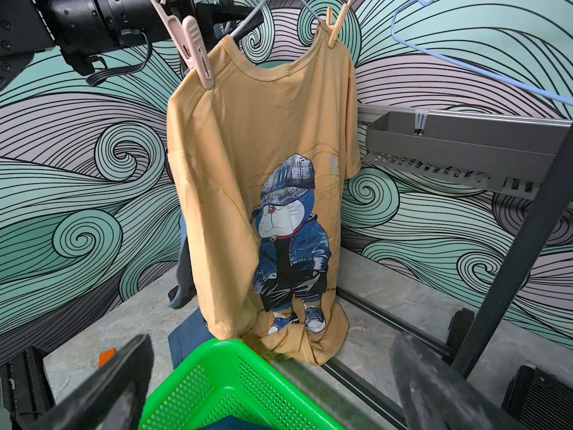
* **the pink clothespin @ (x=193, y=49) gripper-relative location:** left by 7.4 cm, then up by 10.5 cm, then forward by 21.9 cm
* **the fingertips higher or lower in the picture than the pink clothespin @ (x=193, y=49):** lower
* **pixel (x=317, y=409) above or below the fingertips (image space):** below
